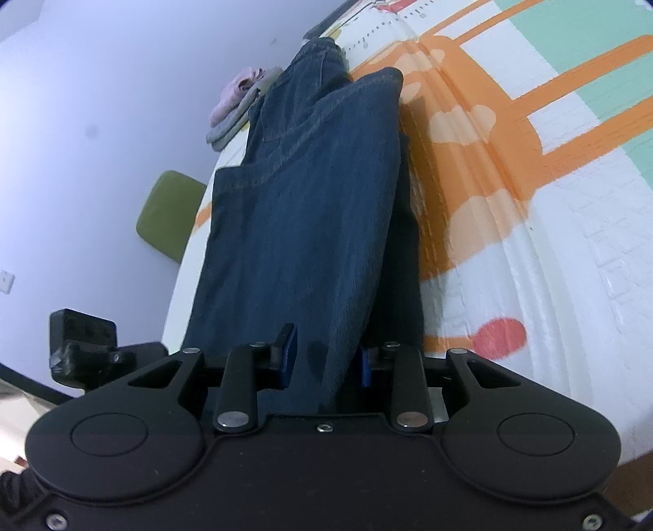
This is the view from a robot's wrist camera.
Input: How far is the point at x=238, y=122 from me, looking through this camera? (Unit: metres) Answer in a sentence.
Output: Looking through the camera, the point at x=238, y=122 is about 0.761 metres away.
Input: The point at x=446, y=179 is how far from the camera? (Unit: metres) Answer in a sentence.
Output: The estimated depth of the point at x=446, y=179 from the camera is 0.192 metres.
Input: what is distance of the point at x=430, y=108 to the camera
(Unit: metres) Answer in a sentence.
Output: The camera is separated from the point at x=430, y=108 by 0.234 metres.
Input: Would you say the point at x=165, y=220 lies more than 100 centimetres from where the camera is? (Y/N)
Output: Y
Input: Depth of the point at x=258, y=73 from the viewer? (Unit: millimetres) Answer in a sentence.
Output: The distance between the lens and the point at x=258, y=73 is 788 millimetres.
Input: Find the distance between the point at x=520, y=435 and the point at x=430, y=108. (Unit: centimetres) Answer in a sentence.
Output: As the crow flies, the point at x=520, y=435 to the point at x=430, y=108 is 25.6 centimetres.
